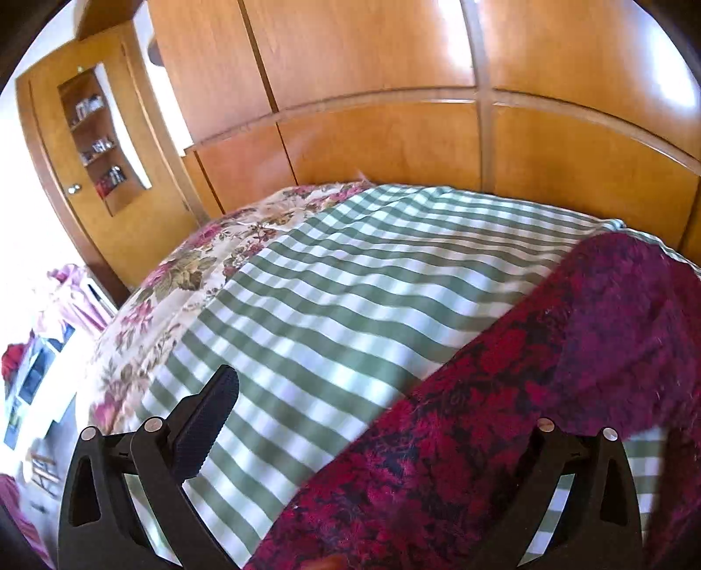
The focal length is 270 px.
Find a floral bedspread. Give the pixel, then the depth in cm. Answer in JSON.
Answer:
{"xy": [184, 272], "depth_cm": 29.2}

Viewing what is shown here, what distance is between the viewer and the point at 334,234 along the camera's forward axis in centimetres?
29.7

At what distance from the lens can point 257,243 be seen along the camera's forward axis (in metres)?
0.308

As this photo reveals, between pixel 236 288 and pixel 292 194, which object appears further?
pixel 292 194

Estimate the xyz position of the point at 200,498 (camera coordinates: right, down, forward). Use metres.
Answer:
(-0.093, 0.127, 0.112)

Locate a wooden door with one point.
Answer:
(110, 197)

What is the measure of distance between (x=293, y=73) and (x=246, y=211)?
9.39 inches

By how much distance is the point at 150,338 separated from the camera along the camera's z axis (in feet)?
0.752

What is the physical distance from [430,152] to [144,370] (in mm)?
415

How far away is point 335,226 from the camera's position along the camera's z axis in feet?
1.016

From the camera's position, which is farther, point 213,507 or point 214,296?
point 214,296

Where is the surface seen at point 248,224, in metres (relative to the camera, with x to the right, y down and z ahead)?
(-0.141, -0.094, 0.348)

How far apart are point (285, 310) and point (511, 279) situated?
18.2 cm

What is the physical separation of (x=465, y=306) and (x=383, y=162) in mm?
273

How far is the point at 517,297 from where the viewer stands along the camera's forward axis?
169 mm

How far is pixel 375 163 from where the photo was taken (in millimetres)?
371

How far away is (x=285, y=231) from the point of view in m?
0.318

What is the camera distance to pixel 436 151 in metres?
0.305

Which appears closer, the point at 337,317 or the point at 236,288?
the point at 337,317
